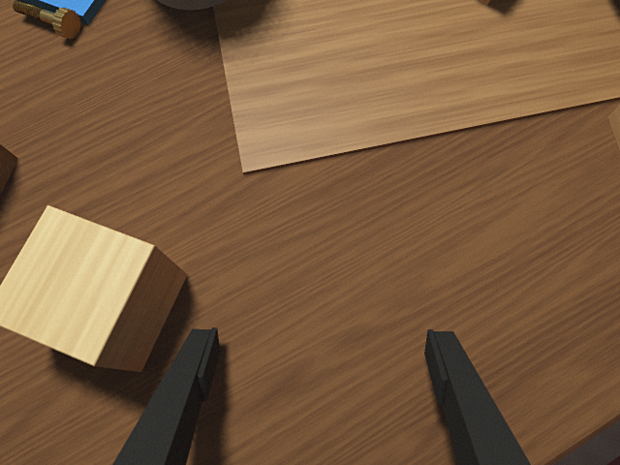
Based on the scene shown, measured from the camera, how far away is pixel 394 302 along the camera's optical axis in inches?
6.74

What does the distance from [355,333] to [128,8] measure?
0.17 metres

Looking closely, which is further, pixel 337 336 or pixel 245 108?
pixel 245 108

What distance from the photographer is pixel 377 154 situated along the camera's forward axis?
0.623 feet

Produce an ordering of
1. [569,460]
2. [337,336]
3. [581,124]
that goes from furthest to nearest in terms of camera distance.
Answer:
[569,460], [581,124], [337,336]

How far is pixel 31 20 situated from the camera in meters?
0.22

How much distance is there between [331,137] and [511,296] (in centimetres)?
8.9

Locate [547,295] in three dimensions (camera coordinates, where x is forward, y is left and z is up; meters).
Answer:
(0.171, -0.084, -0.022)

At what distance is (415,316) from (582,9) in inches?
6.00

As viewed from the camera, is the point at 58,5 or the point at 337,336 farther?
the point at 58,5

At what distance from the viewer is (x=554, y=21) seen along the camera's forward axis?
8.08 inches

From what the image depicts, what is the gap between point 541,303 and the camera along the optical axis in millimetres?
170

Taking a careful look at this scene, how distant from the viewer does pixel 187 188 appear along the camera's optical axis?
18.8 cm

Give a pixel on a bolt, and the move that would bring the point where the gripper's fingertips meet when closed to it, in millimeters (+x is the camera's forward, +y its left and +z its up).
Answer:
(60,19), offset (40, 107, 124)

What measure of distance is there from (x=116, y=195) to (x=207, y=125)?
0.04 metres

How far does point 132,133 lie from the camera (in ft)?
0.64

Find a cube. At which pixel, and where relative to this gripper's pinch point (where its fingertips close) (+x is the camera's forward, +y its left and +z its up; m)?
[89, 292], offset (-0.023, 0.067, 0.019)

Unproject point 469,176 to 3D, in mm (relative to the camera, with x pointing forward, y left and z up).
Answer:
(186, -61, 21)

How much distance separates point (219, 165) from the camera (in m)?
0.19
